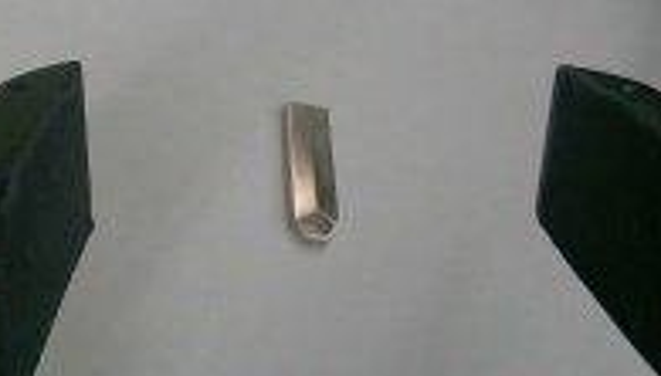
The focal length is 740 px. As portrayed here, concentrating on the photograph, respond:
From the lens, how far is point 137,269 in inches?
6.53

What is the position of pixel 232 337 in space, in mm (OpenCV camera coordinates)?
(-23, 33, 170)

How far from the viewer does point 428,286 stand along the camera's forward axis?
199 millimetres

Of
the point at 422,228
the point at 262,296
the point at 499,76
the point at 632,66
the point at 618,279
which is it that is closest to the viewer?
the point at 618,279

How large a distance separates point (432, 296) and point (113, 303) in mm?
82

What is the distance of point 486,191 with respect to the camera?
0.222 meters

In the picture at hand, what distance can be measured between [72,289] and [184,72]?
0.216 feet

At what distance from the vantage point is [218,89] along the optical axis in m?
0.196

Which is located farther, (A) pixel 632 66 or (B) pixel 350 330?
(A) pixel 632 66

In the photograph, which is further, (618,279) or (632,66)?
(632,66)

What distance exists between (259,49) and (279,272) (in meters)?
0.066

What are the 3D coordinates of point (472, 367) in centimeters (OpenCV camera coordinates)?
(3.4, 4.4, 19.5)

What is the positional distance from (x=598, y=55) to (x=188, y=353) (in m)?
0.187

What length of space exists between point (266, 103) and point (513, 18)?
0.108 metres

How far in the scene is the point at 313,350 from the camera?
0.581ft

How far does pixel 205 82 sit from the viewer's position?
0.194m

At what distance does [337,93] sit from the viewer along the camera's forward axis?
0.213 m

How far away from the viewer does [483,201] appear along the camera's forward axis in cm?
21.9

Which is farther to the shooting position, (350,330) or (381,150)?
(381,150)

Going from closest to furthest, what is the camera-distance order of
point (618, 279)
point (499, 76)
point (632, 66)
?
point (618, 279) → point (499, 76) → point (632, 66)

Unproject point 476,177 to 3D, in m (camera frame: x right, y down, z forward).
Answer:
(0.042, -0.003, 0.222)

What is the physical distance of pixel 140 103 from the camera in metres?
0.183

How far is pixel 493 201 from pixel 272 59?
0.248 ft
